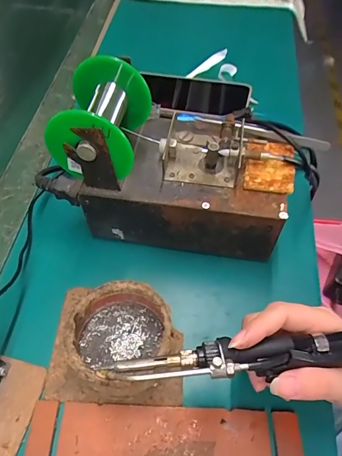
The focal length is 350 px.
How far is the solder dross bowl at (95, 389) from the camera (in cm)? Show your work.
Edges: (53, 345), (183, 345)
Actual size ≈ 10.4 cm
Size in the image = 183 − 53 = 130 px
Depth = focal length × actual size ÷ size in the image = 350 × 10.4 ÷ 130 = 28.0 cm
